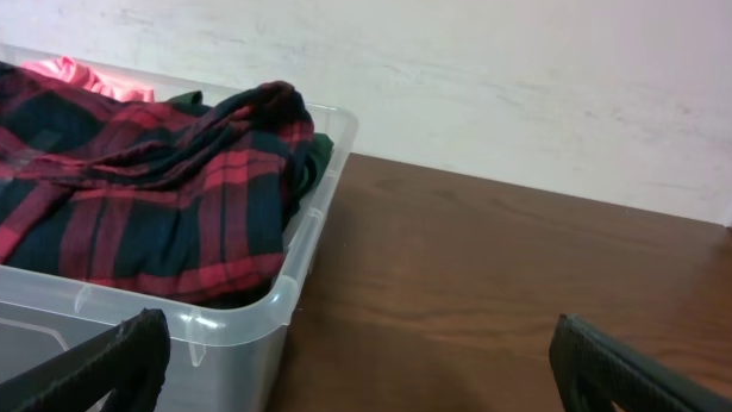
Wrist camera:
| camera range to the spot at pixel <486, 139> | 0.593 meters. |
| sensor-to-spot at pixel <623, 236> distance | 0.532 meters. |
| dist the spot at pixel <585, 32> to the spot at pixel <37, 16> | 0.795 meters. |
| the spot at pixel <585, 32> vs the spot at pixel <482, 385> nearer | The spot at pixel <482, 385>. |
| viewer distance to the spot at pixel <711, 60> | 0.513 meters. |
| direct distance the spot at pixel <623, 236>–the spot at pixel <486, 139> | 0.229 meters. |
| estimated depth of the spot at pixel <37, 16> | 0.570 meters. |
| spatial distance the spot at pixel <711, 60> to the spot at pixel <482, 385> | 0.542 meters. |
